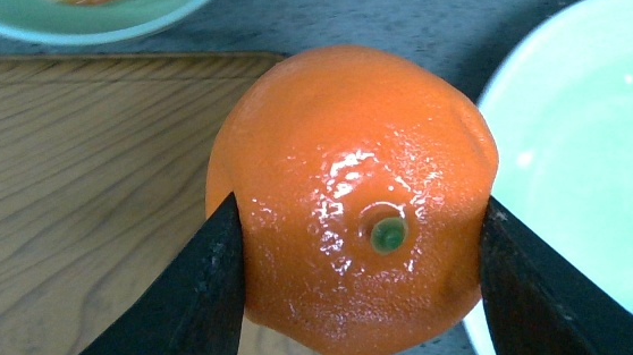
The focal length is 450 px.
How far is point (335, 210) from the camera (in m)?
0.087
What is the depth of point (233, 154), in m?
0.097
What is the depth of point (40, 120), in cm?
17.4
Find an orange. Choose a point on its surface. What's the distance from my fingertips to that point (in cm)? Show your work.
Where the fingertips would meet: at (360, 209), depth ≈ 10.2 cm
Orange: at (356, 162), depth ≈ 8.8 cm
Ahead = object depth − fingertip depth = 8.8 − 10.2 = -1.4 cm
Right of the fingertips ≈ -0.2 cm
Down from the fingertips ≈ -1.2 cm
Total distance = √(ahead² + right² + down²) = √((-1.4)² + (-0.2)² + (-1.2)²) = 1.9 cm
